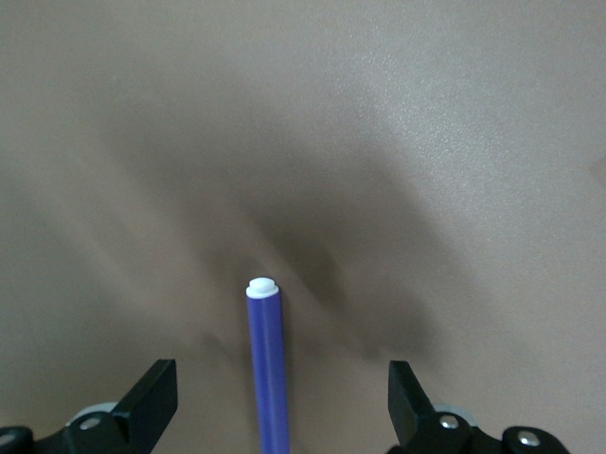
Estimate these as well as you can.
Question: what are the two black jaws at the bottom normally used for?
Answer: they close together to grip and hold things.

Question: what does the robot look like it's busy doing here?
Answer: lining up to grab something

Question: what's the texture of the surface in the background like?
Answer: mostly plain with a fine, slightly speckled sheen

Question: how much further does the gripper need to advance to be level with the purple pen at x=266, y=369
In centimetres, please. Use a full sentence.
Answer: Ignoring sideways offset, the purple pen at x=266, y=369 is ahead of the fingertips along the approach axis by 1.5 cm.

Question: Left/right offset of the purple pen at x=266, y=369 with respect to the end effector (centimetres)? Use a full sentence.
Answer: Compared with the fingertips, the purple pen at x=266, y=369 sits off to the side by 0.9 cm to the left.

